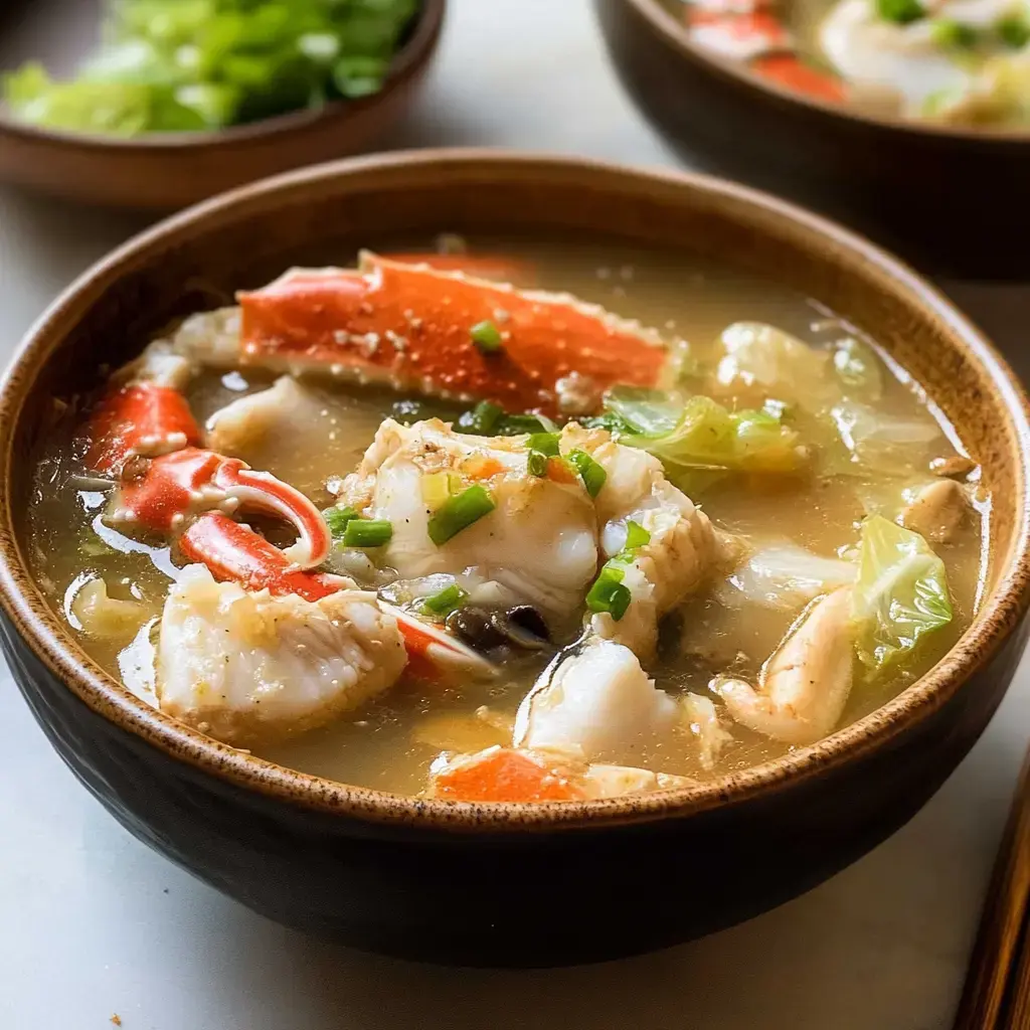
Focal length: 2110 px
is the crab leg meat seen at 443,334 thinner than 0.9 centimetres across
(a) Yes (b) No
b
